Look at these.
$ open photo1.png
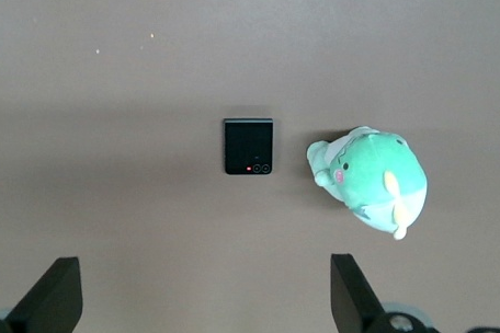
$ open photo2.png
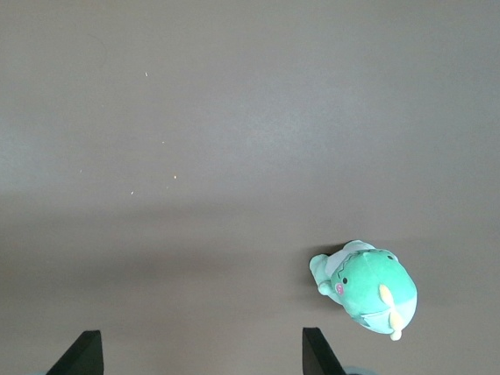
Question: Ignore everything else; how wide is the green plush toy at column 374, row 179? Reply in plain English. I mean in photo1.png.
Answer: My estimate is 10.2 centimetres.

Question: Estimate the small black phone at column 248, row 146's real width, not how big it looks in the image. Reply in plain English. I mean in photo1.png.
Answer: My estimate is 7.1 centimetres.

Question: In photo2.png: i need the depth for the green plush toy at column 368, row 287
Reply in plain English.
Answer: I'd estimate 43.0 centimetres.

